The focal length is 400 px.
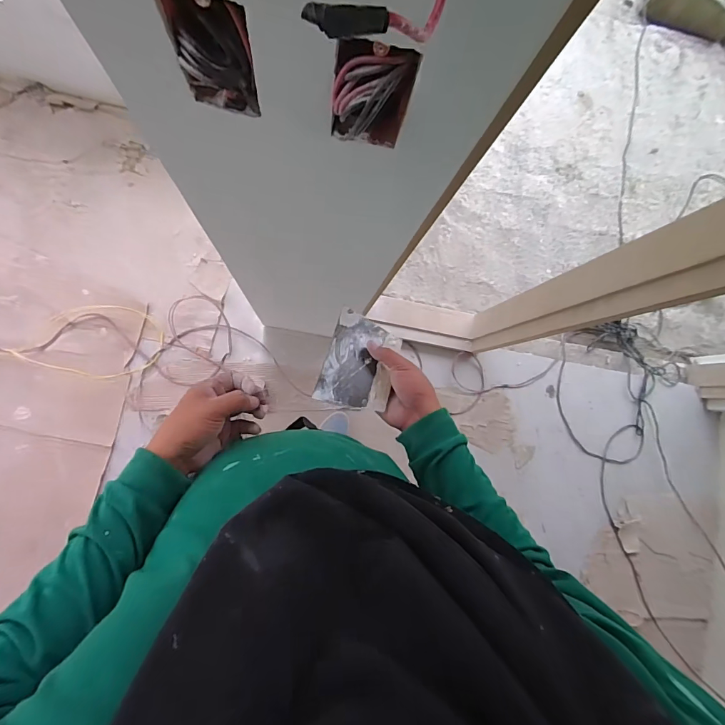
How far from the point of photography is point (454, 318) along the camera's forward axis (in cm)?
162.6

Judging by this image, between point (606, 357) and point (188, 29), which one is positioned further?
point (606, 357)

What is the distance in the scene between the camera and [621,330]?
5.770ft

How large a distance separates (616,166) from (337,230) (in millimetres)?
1726

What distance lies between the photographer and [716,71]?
5.829 feet

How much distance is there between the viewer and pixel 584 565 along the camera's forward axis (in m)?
1.615

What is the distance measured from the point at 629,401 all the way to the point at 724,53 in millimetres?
1624

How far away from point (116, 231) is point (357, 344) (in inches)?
50.56

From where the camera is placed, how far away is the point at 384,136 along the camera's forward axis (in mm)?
333

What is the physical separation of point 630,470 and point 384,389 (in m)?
1.632

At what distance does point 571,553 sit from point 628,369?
0.798 meters

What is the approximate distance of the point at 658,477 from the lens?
1672 mm

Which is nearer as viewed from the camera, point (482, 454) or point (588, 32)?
point (482, 454)

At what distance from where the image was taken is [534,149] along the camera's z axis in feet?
5.868

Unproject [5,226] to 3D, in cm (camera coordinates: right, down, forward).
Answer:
(-123.9, -47.1, 137.7)

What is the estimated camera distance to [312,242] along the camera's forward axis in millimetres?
676

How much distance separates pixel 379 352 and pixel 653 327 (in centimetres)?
180.2

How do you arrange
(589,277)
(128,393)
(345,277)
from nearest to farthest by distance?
(345,277) < (589,277) < (128,393)

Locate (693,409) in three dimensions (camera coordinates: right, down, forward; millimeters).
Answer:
(1388, 199, 1663)

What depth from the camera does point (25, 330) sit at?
4.361ft

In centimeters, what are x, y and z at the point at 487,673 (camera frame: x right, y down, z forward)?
(5.7, 14.3, 18.3)

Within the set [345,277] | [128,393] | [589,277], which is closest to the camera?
[345,277]

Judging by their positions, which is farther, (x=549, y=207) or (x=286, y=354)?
(x=549, y=207)
